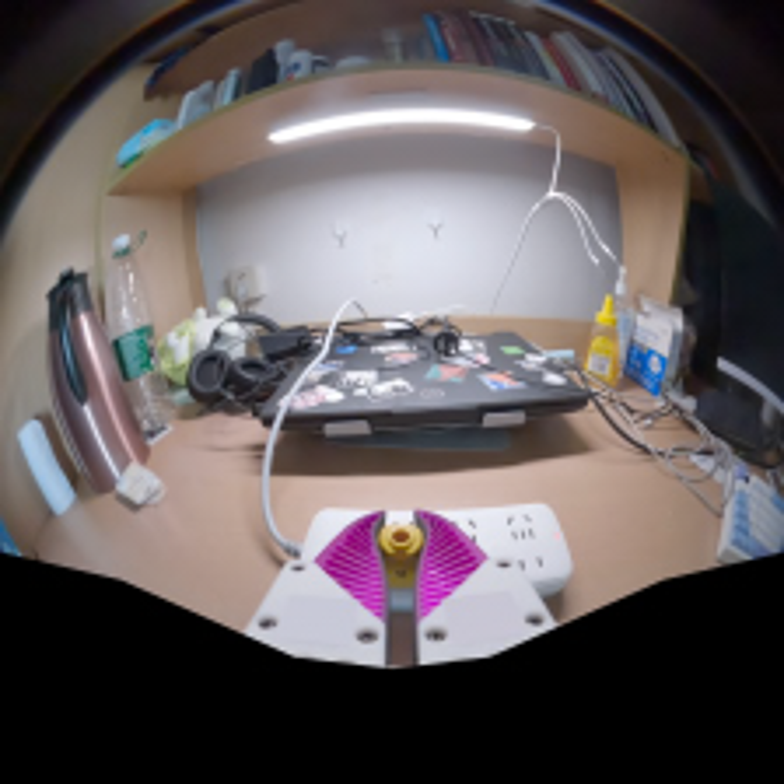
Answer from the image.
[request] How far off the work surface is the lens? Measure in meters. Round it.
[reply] 0.20 m
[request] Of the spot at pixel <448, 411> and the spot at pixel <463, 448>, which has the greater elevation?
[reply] the spot at pixel <448, 411>
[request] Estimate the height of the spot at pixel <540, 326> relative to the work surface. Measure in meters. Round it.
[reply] 0.06 m
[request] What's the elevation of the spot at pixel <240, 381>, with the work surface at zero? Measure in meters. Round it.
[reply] 0.05 m
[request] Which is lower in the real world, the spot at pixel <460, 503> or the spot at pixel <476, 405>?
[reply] the spot at pixel <460, 503>
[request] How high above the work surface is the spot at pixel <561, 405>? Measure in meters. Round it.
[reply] 0.05 m
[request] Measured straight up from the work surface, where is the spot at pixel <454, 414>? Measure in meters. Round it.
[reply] 0.05 m
